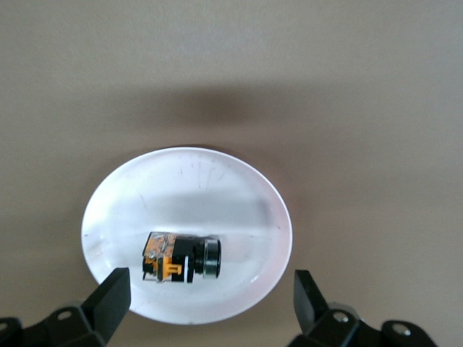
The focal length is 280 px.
Q1. Determine the lateral and vertical displacement of the end effector required to align it with the white plate seen at (201, 191) in the end effector's frame. A rough figure will do. Spell it out.
A1. two centimetres left, three centimetres up

Q2. In this picture, how far from the camera is the white plate seen at (201, 191)? A rough figure will do. Spell it out.
A2. twenty-five centimetres

